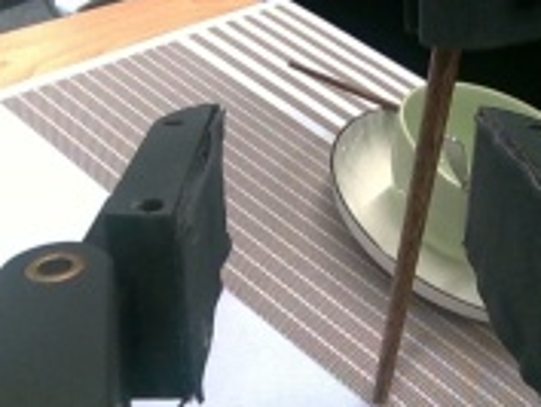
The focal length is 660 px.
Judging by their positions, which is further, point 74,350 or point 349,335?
point 349,335

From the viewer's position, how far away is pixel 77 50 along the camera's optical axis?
1.631 ft

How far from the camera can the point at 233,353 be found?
1.025 feet

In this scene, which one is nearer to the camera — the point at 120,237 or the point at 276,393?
the point at 120,237

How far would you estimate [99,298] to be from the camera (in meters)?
0.070

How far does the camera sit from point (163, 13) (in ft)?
1.880

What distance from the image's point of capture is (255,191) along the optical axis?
1.308 ft

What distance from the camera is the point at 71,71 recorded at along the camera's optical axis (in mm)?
442

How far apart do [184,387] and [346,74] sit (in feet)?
1.537

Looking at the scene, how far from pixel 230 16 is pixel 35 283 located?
0.511 meters

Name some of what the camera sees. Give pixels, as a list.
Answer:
- stick [432,157]

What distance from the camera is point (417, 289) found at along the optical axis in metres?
0.340

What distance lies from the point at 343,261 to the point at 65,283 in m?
0.307

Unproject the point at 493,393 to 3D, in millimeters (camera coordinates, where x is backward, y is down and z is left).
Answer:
(-330, 95, -112)

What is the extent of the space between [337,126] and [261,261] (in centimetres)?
15.3

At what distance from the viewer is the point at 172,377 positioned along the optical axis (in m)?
0.086

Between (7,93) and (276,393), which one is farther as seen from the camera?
(7,93)

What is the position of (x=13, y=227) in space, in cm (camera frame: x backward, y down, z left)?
(-33.5, 1.2, 12.7)
